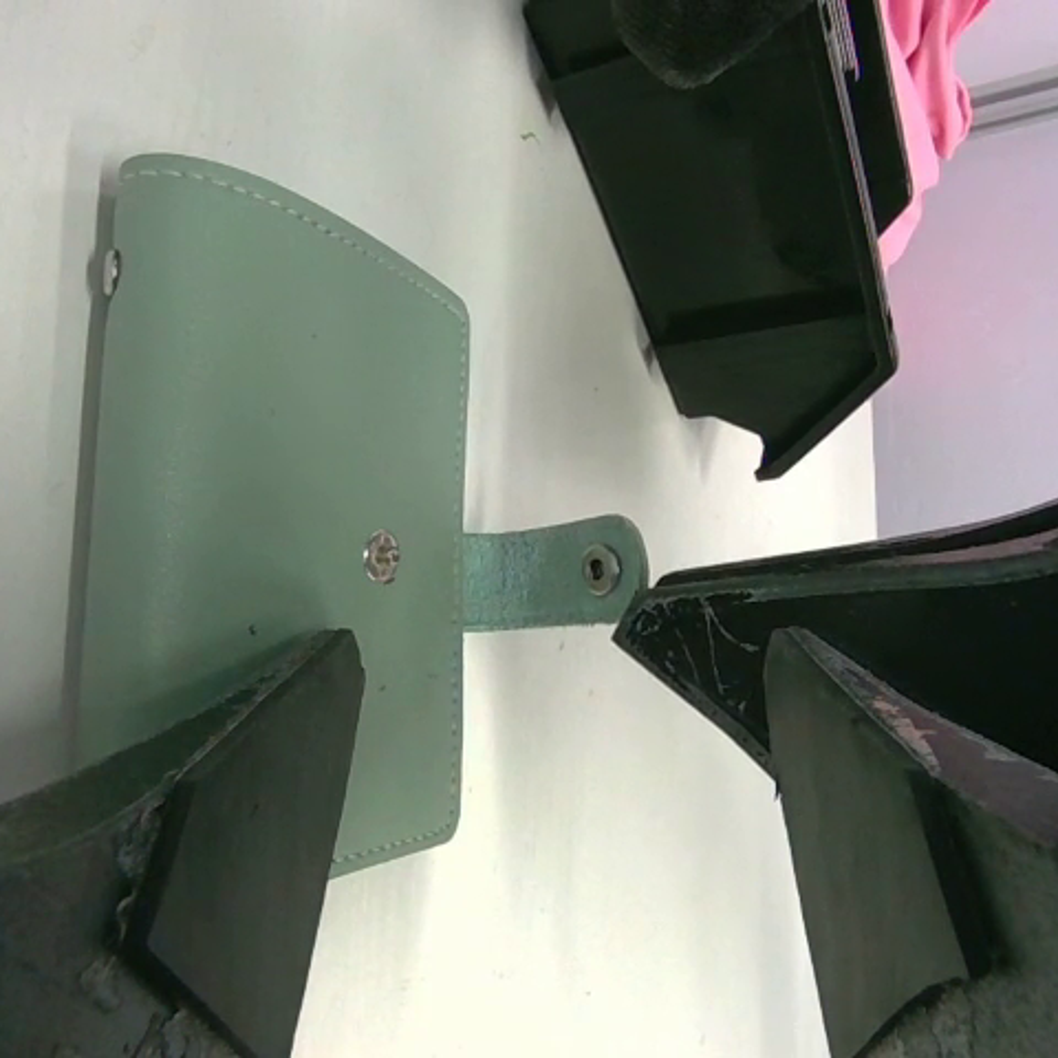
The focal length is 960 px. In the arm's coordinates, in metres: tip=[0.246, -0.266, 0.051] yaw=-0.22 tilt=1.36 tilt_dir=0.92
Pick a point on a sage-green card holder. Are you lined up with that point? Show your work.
Sage-green card holder: pixel (285, 347)
Going straight down, the gripper lands at: (388, 659)
Error right in the picture ≈ -0.032 m
Error up in the picture ≈ 0.045 m
Picture right, in the arm's axes = (cos(yaw), sin(yaw)) = (cos(-0.22), sin(-0.22)) = (0.976, -0.218)
Picture up, in the arm's axes = (-sin(yaw), cos(yaw)) = (0.218, 0.976)
Move = error right × picture right + error up × picture up = -0.032 × (0.976, -0.218) + 0.045 × (0.218, 0.976) = (-0.021, 0.051) m
Target = tip + move = (0.246, -0.266) + (-0.021, 0.051) = (0.225, -0.215) m
Distance to move = √((-0.021)² + 0.051²) = 0.055 m
Lined up (within 0.02 m)? 0.055 ≥ 0.02, so no
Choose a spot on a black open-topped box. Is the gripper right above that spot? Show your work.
Black open-topped box: pixel (746, 166)
Going straight down, the gripper lands at: (388, 659)
Error right in the picture ≈ 0.101 m
Error up in the picture ≈ 0.140 m
Picture right, in the arm's axes = (cos(yaw), sin(yaw)) = (cos(-0.22), sin(-0.22)) = (0.976, -0.218)
Picture up, in the arm's axes = (-sin(yaw), cos(yaw)) = (0.218, 0.976)
Move = error right × picture right + error up × picture up = 0.101 × (0.976, -0.218) + 0.140 × (0.218, 0.976) = (0.129, 0.115) m
Target = tip + move = (0.246, -0.266) + (0.129, 0.115) = (0.375, -0.151) m
Distance to move = √(0.129² + 0.115²) = 0.173 m
Lined up (within 0.02 m)? 0.173 ≥ 0.02, so no
